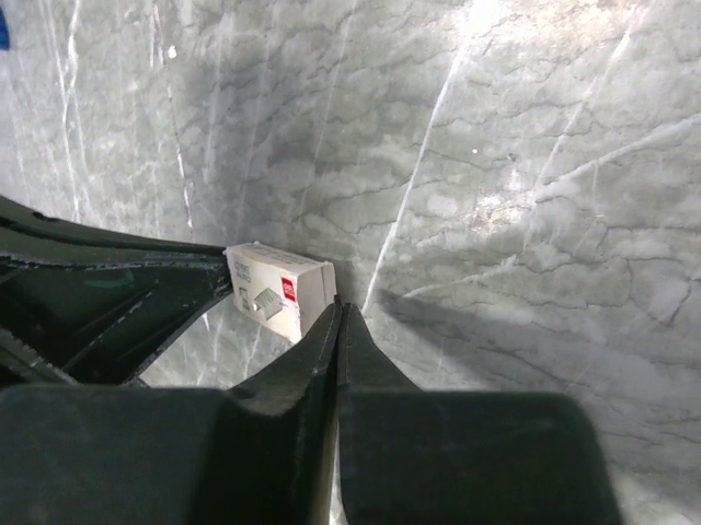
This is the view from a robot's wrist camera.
Question: what depth is the spot at (463, 79) at
Answer: 114 mm

Question: how far between the spot at (238, 314) and the spot at (531, 71)
Answer: 181 mm

Question: Distance from camera to the spot at (238, 314) minus distance to the spot at (363, 343): what is it?
Answer: 126 mm

Question: Of the spot at (261, 23) and the spot at (607, 67), which one is farther from the camera?
Answer: the spot at (261, 23)

Question: Work out how far the spot at (531, 71) is from the camera's viewpoint.
Answer: 102 mm

